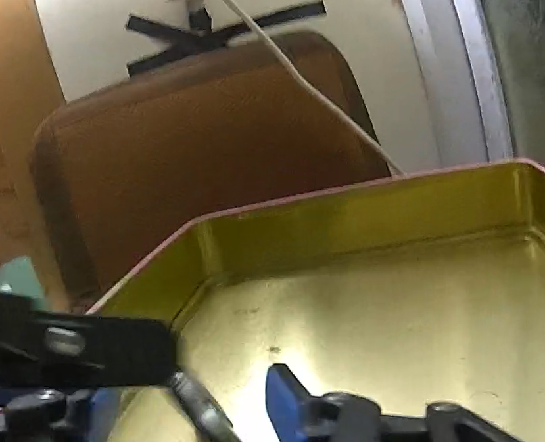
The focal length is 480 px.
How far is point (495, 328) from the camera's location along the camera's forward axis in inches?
10.72

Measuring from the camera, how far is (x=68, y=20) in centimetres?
46.7

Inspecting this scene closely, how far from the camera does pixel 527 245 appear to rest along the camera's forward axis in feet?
1.178

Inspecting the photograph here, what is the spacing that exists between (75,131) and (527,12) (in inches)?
18.82

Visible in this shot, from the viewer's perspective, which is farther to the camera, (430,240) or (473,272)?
(430,240)

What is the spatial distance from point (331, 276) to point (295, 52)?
0.246m

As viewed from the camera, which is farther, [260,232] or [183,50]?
[183,50]

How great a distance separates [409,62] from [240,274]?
336 mm

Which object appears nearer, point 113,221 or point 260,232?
point 260,232

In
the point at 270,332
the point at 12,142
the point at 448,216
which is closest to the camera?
the point at 270,332

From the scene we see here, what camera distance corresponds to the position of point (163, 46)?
1.628 feet

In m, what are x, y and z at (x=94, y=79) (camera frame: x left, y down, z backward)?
(0.187, -0.157, -0.487)

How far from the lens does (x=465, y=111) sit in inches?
21.53

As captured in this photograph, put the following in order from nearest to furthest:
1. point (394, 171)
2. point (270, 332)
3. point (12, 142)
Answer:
point (270, 332) → point (12, 142) → point (394, 171)

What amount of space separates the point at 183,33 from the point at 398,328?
1.223ft

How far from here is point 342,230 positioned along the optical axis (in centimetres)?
41.6

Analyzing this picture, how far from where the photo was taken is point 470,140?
55.8 centimetres

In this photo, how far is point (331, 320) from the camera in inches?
13.22

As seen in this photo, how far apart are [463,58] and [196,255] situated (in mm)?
384

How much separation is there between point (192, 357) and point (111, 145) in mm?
252

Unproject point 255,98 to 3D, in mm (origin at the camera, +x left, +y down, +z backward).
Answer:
(15, -127, -495)

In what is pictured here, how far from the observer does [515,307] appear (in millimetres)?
286

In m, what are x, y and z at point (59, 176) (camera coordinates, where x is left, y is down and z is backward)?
(0.220, -0.049, -0.473)
